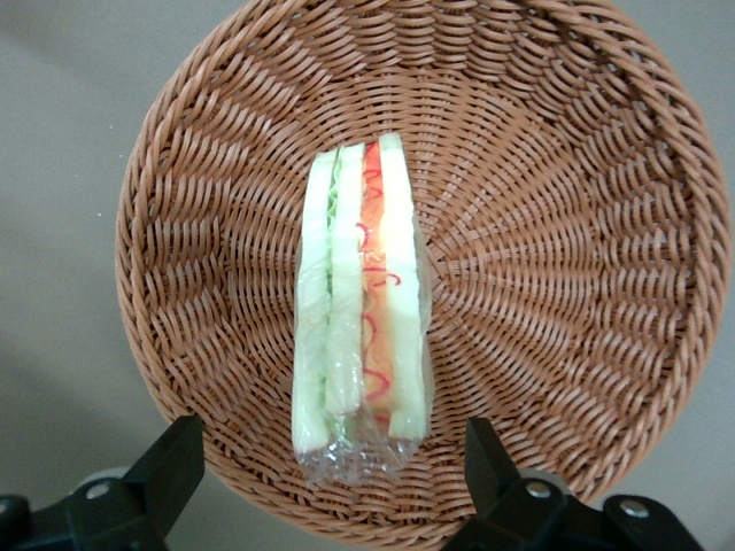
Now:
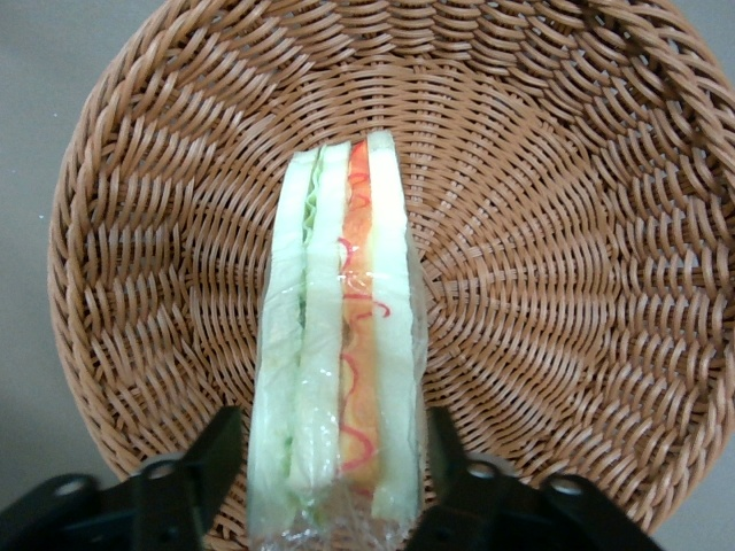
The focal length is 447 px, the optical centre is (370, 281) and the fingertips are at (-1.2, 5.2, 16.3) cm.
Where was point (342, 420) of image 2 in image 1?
[364, 364]
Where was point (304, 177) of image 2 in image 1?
[326, 174]
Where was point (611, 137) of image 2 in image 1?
[589, 132]
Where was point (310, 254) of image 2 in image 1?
[334, 236]
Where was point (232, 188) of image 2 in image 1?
[263, 185]
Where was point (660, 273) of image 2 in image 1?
[635, 250]
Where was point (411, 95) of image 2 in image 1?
[416, 101]
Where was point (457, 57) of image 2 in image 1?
[455, 67]
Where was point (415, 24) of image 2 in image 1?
[417, 41]
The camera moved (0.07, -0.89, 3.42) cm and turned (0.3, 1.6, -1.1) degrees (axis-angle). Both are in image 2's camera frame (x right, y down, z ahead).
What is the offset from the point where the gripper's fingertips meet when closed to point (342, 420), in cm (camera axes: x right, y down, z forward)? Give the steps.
Match in image 1: (364, 364)
Lens distortion: small
Corrected for the turn = (364, 364) rotated by (-0.3, -1.6, 1.1) degrees = (350, 366)
Disparity in y = 366 − 420 = -54 px
Pixels from centre = 366 − 281 = 85 px
Depth = (focal length × move down − pixels from centre × move ahead) ÷ disparity = (447 × (-0.89) − 85 × 3.42) ÷ (-54) = (-397.83 − 290.7) ÷ (-54) = -688.53 ÷ (-54) = 12.8 cm
Right of the camera = (x − centre x) × depth ÷ focal length = (342 − 370) × 12.8 ÷ 447 = -0.8 cm
Down from the camera = (y − centre y) × depth ÷ focal length = (420 − 281) × 12.8 ÷ 447 = 4.0 cm
From the fingertips = (right, down, depth) − fingertips = (-0.8, 4.0, 12.8) − (-1.2, 5.2, 16.3) = (0.4, -1.2, -3.5) cm
Between the fingers? no
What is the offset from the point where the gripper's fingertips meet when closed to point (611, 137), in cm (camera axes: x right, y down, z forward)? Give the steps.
Match in image 1: (589, 132)
Lens distortion: small
Corrected for the turn = (589, 132) rotated by (-0.3, -1.6, 1.1) degrees = (576, 141)
Disparity in x = 576 − 611 = -35 px
Pixels from centre = 576 − 370 = 206 px
Depth = (focal length × move right − pixels from centre × move ahead) ÷ disparity = (447 × 0.07 − 206 × 3.42) ÷ (-35) = (31.29 − 704.52) ÷ (-35) = -673.23 ÷ (-35) = 19.2 cm
Right of the camera = (x − centre x) × depth ÷ focal length = (611 − 370) × 19.2 ÷ 447 = 10.4 cm
Down from the camera = (y − centre y) × depth ÷ focal length = (137 − 281) × 19.2 ÷ 447 = -6.2 cm
From the fingertips = (right, down, depth) − fingertips = (10.4, -6.2, 19.2) − (-1.2, 5.2, 16.3) = (11.6, -11.4, 2.9) cm
Between the fingers? no
